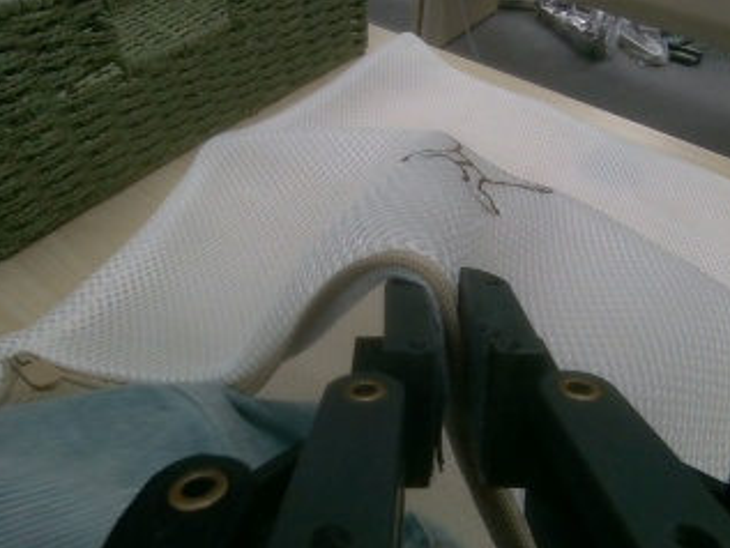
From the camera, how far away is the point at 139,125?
0.319 meters

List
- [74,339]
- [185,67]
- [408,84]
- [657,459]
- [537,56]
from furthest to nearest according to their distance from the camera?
[537,56] → [408,84] → [185,67] → [74,339] → [657,459]

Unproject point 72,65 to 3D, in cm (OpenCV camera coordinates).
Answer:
(-15.3, -11.0, 27.2)

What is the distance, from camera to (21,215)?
11.32 inches

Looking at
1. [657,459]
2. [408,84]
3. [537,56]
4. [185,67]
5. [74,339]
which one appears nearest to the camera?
[657,459]

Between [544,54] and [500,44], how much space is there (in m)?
0.182

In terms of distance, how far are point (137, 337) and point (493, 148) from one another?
273 millimetres

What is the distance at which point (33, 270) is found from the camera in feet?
0.939

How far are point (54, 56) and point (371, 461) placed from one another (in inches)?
11.45

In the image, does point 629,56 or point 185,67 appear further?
point 629,56

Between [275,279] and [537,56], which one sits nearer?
[275,279]

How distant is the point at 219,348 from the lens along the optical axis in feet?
0.795

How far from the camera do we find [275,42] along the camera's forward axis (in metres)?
0.370

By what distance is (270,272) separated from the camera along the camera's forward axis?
0.887 feet

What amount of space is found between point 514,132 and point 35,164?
319 mm

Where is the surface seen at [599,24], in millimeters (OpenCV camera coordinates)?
(922, -981, 1897)

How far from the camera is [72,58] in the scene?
270mm

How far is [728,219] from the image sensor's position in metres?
0.333

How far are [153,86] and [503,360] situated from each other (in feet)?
1.014

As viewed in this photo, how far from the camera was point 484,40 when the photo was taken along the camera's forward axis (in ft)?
6.691

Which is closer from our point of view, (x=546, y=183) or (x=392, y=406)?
(x=392, y=406)

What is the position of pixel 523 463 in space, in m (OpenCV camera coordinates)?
(0.024, 0.029, 0.074)

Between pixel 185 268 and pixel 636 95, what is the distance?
81.00 inches
